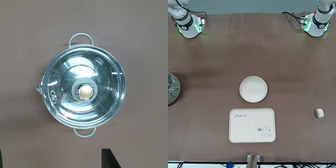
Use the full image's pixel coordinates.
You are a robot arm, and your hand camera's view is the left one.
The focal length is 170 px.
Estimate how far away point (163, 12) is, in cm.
57.6
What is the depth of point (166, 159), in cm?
66.1
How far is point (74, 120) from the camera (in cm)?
53.4
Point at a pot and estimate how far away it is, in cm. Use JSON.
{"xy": [84, 91], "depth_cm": 43.8}
